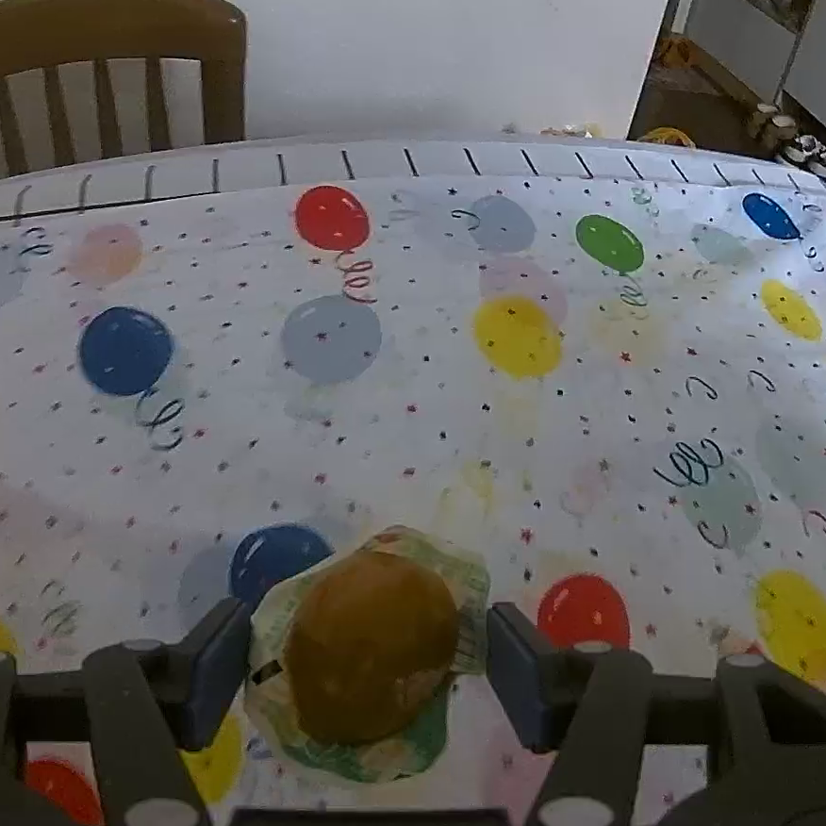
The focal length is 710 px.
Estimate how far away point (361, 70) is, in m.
0.969
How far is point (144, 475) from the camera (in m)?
0.261
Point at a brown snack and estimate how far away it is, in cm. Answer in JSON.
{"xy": [373, 633], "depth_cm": 14.4}
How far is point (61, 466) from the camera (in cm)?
26.0
